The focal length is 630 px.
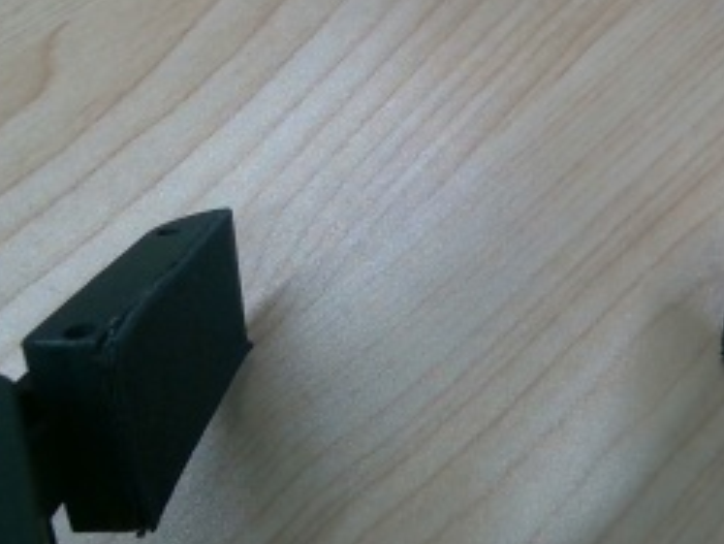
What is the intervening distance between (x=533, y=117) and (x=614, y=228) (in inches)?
1.09

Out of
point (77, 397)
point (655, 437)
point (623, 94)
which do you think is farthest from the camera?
point (623, 94)

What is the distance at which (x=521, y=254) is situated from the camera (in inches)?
4.28

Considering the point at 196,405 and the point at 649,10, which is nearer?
the point at 196,405

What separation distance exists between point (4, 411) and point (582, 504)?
7.5 cm

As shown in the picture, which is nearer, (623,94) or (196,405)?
(196,405)

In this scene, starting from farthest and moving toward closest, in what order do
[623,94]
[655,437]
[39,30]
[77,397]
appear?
1. [39,30]
2. [623,94]
3. [655,437]
4. [77,397]

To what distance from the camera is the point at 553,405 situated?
0.321ft

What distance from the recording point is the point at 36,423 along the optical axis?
6.6 centimetres

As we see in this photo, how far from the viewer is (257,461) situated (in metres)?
0.100

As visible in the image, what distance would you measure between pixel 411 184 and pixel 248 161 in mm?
31

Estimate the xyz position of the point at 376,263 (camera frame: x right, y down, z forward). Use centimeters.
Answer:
(0.3, -0.2, 11.1)

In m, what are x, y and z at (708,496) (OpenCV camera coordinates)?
(0.052, 0.034, 0.090)

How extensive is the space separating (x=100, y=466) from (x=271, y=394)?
0.039 metres

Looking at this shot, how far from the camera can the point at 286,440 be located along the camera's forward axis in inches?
3.96

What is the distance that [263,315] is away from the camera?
10.9cm

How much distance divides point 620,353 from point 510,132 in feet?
0.153

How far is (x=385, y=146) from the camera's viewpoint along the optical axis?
0.120 metres

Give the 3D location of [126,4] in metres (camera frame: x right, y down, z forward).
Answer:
(-0.051, -0.059, 0.141)

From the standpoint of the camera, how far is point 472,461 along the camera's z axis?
0.315 feet

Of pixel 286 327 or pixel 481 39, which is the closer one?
pixel 286 327

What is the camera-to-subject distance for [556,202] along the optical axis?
112mm
